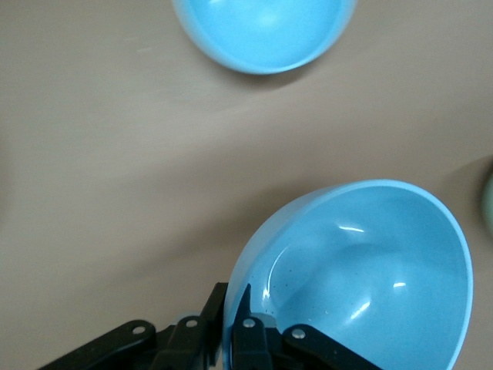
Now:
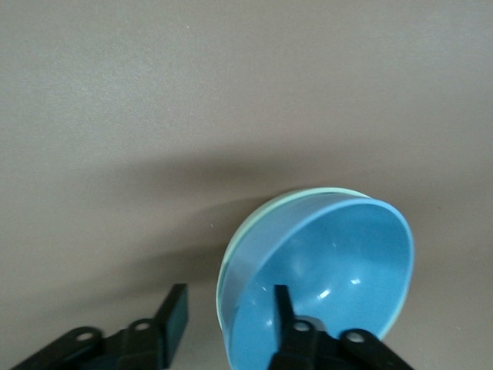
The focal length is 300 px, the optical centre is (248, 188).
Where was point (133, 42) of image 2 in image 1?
[424, 59]
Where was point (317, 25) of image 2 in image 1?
out of view
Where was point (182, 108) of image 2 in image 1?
[455, 95]
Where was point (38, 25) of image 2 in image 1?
[373, 63]
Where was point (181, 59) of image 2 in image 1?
[453, 63]
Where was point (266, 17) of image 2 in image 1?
out of view
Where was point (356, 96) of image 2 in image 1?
out of view
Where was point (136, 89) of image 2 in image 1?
[427, 89]
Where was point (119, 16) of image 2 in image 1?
[415, 45]
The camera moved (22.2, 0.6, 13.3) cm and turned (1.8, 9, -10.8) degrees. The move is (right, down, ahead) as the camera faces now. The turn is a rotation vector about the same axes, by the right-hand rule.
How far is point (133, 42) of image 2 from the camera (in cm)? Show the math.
Same point in image 1: (424, 59)
Lens distortion: small
With the camera's turn undone = (424, 59) rotated by (-1.8, -9, 10.8) degrees = (382, 107)
Parallax in x = 382 - 133 = 249 px
Pixels from centre = 382 - 248 = 134 px
Depth = (focal length × move right - pixels from centre × move ahead) / parallax = (300 × 22.2 - 134 × 13.3) / 249 = (6660 - 1782.2) / 249 = 4877.8 / 249 = 19.6 cm
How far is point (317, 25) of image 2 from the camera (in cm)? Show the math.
Same point in image 1: out of view, so can't triangulate
Estimated depth ≈ 21.6 cm
